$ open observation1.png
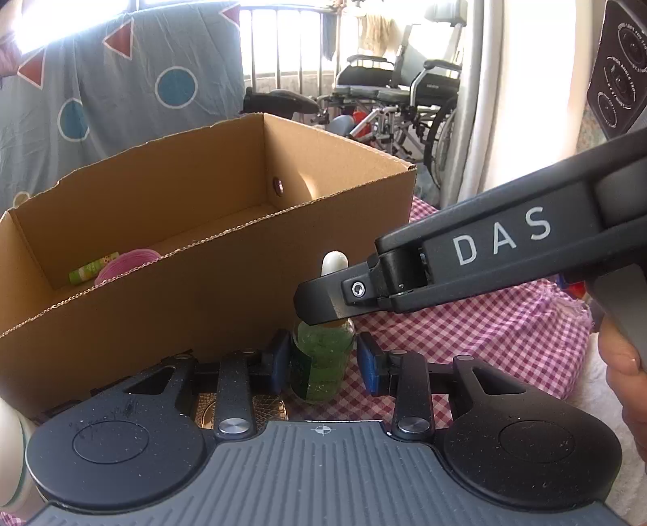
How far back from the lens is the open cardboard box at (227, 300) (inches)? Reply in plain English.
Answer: The depth is 5.2 inches.
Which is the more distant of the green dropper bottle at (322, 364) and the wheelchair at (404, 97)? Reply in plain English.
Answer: The wheelchair is the farther one.
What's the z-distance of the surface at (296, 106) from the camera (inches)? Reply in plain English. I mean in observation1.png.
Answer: About 41.5 inches.
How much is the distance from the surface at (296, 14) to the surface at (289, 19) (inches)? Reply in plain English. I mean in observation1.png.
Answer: About 2.1 inches.
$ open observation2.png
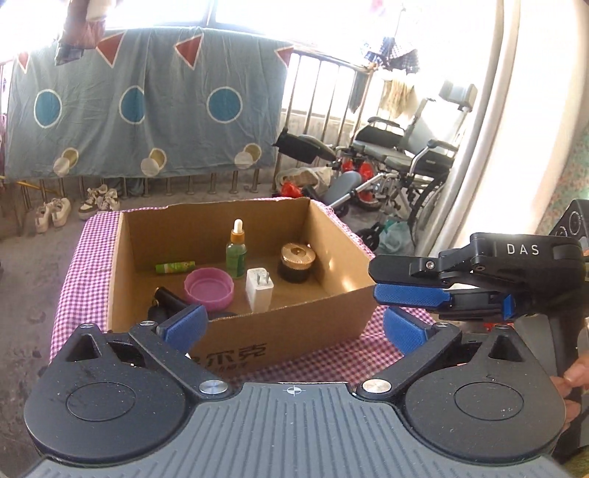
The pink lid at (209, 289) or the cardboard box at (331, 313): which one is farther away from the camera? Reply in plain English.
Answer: The pink lid lies farther out.
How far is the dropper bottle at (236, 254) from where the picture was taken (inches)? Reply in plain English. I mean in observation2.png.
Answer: Somewhere near 15.1 inches.
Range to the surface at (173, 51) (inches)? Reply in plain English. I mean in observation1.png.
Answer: Approximately 38.5 inches.
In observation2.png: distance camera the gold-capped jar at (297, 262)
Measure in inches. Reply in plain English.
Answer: 16.0 inches from the camera.
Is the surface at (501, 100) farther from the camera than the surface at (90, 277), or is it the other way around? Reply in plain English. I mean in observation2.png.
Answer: the surface at (501, 100)
